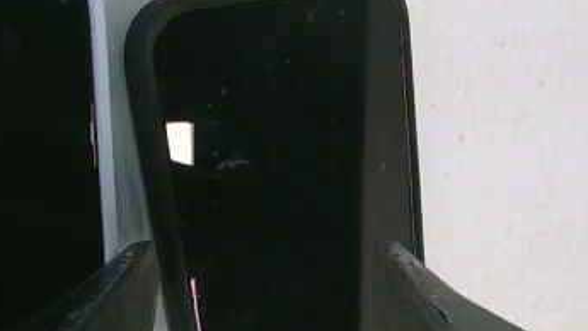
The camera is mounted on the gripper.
The distance from the fingertips to the black phone at x=271, y=89 is 4 centimetres.
